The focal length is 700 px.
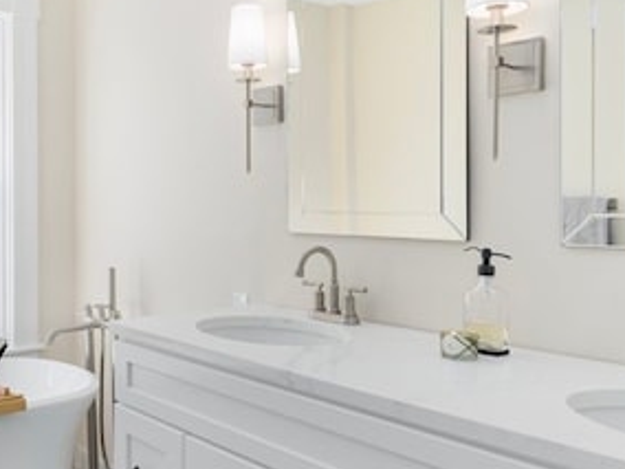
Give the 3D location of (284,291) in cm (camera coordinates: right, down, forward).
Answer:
(-10, 18, 228)

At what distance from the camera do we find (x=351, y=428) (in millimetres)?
1305

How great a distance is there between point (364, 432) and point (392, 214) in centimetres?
82

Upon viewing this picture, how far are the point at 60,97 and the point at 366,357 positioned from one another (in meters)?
2.26

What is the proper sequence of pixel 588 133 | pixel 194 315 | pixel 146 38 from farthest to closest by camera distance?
pixel 146 38 → pixel 194 315 → pixel 588 133

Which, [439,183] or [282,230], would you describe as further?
[282,230]

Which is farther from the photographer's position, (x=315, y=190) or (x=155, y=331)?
(x=315, y=190)

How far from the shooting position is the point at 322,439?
1364mm

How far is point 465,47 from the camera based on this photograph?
1.83m

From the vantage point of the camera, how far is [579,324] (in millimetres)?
1652

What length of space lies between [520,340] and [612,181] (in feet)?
1.32

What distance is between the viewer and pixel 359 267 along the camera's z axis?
81.2 inches

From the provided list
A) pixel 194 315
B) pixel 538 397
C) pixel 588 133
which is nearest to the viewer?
pixel 538 397

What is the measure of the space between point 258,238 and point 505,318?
2.97 feet

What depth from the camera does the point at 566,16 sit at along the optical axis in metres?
1.65

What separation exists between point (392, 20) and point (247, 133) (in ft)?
1.96

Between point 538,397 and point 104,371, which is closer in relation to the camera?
point 538,397

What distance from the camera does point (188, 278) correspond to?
261 cm

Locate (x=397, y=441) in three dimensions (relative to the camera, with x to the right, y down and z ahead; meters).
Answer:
(0.13, 0.35, 1.24)

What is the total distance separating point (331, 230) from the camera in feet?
7.00

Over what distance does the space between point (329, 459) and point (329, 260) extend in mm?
822

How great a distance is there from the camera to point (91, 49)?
3089 millimetres

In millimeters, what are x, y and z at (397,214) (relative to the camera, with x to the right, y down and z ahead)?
(215, -53, 1977)
